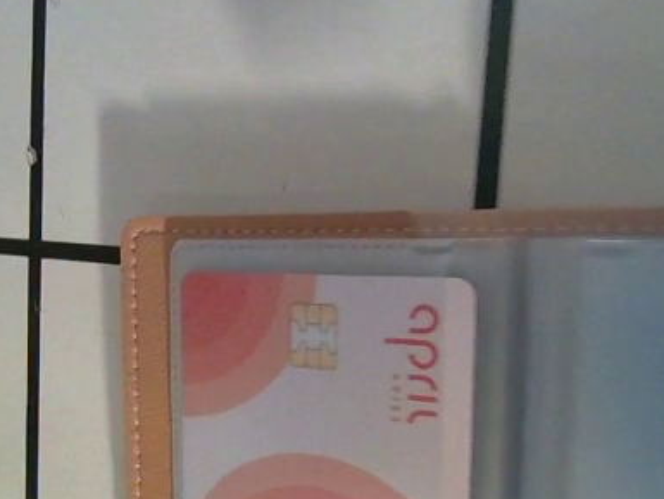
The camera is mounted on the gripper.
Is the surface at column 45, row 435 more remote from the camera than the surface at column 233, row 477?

yes

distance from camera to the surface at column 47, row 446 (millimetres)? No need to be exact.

151 millimetres

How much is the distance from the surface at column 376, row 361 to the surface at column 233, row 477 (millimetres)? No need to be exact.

37 millimetres

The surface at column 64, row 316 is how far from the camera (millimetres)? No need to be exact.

149 millimetres

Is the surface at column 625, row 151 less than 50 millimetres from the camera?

no

